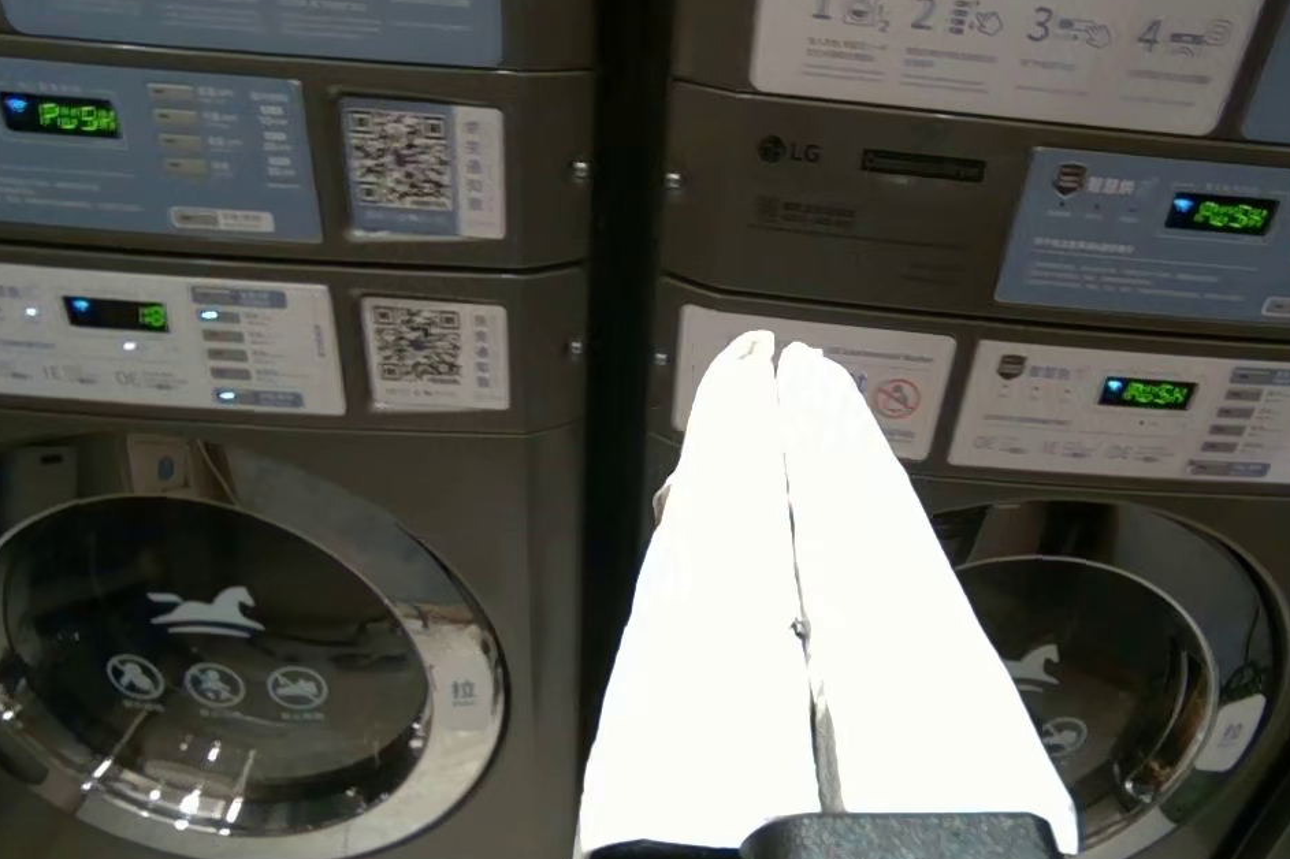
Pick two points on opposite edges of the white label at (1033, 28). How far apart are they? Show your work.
Real size ≈ 28.4 cm
Endpoints: (758, 0), (1244, 50)
Size in the image = sqrt((1244 - 758)^2 + (50 - 0)^2) = 489 px
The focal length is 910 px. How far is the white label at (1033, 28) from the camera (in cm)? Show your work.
Distance from the camera = focal length * real size / size in the image = 910 * 28.4 / 489 = 52.9 cm
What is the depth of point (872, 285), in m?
0.61
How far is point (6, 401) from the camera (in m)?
0.66
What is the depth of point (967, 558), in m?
0.74
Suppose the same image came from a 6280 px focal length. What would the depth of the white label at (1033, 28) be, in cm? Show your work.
Distance from the camera = focal length * real size / size in the image = 6280 * 28.4 / 489 = 364.7 cm
